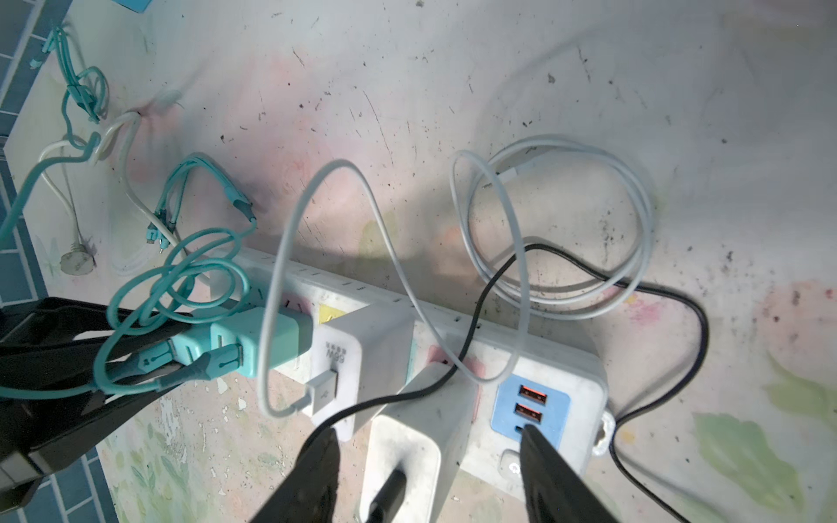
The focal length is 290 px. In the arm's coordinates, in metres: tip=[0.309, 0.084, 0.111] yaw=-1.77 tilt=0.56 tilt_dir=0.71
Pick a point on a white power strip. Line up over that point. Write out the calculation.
White power strip: pixel (321, 293)
Going straight down, the gripper lands at: (481, 358)
Error right in the image ≈ -0.107 m
Error up in the image ≈ 0.023 m
Image right, in the arm's axes = (cos(yaw), sin(yaw)) = (cos(-1.77), sin(-1.77)) = (-0.198, -0.980)
Image up, in the arm's axes = (-sin(yaw), cos(yaw)) = (0.980, -0.198)
Move = error right × image right + error up × image up = -0.107 × (-0.198, -0.980) + 0.023 × (0.980, -0.198) = (0.044, 0.100) m
Goal = tip + move = (0.309, 0.084) + (0.044, 0.100) = (0.353, 0.184) m
Distance to move = √(0.044² + 0.100²) = 0.109 m
Lined up before the move (within 0.02 m)? 0.109 ≥ 0.02, so no
